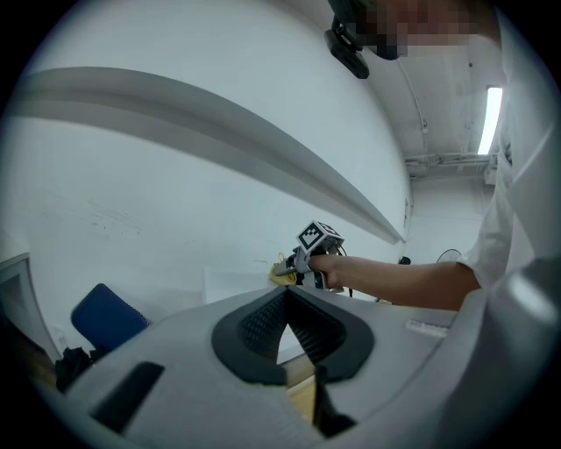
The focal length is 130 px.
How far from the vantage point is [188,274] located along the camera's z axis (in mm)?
424

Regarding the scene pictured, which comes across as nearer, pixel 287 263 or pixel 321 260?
pixel 321 260

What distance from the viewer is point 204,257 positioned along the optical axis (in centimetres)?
46.0

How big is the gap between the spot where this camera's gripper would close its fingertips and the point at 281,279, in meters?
0.266

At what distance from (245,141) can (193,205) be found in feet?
1.129

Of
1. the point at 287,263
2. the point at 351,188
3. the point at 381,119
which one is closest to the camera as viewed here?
the point at 287,263

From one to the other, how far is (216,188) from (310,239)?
40.3 centimetres

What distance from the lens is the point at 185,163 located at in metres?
0.398

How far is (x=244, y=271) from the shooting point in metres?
0.551

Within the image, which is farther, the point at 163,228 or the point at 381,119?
the point at 381,119

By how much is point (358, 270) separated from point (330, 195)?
0.698 metres

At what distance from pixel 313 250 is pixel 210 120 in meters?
0.592

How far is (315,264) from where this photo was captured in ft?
0.910

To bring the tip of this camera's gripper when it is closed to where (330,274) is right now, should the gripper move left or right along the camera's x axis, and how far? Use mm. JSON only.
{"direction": "right", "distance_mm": 94}

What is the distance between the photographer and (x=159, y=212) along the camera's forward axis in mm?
365

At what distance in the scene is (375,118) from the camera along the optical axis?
923 millimetres

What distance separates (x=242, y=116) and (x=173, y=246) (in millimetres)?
521

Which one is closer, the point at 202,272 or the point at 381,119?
the point at 202,272

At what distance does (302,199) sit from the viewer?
710mm

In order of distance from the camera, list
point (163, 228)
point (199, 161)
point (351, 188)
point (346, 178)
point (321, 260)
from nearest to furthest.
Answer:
point (321, 260), point (163, 228), point (199, 161), point (346, 178), point (351, 188)

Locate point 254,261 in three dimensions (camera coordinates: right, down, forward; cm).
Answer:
(-12.5, 17.2, 57.8)

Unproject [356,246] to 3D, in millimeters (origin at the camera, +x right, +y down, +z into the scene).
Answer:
(675, 211, 1105)

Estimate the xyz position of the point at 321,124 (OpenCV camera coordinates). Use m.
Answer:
(0.181, -0.464, 0.517)

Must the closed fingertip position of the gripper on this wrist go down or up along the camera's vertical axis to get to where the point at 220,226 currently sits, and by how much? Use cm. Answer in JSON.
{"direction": "up", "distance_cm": 4.2}

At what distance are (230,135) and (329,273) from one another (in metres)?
0.607

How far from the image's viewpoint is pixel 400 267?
19.4 centimetres

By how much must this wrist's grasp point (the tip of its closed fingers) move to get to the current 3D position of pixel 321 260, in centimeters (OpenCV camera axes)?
(7.7, 2.5, 16.5)
